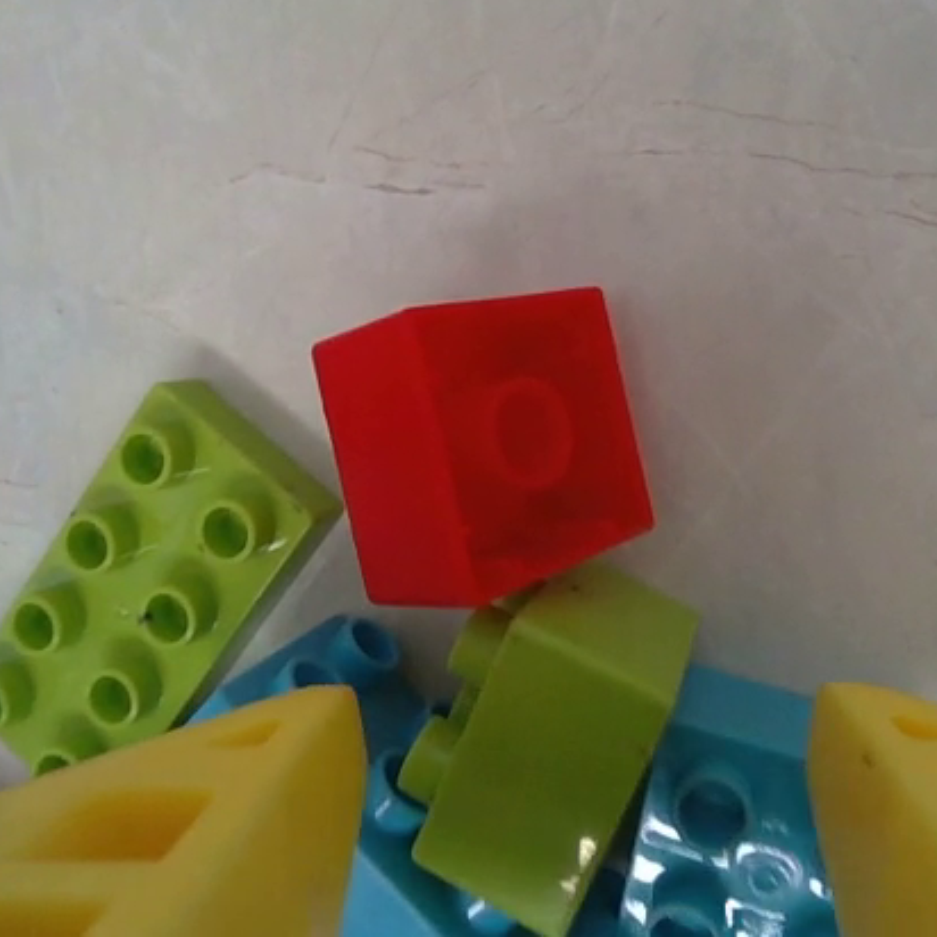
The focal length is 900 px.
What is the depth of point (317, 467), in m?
0.133
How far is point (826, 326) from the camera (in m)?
0.117
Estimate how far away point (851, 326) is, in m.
0.116
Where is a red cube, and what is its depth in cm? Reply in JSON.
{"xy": [487, 442], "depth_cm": 9.7}
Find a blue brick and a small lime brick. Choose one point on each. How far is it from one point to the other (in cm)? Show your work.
Blue brick: pixel (726, 803), depth ≈ 10.3 cm
Small lime brick: pixel (546, 744), depth ≈ 9.6 cm
Difference across the image ≈ 2.3 cm
Depth difference = 10.3 - 9.6 = 0.7 cm
Total distance = √(difference across the image² + depth difference²) = √(2.3² + 0.7²) = 2.4 cm
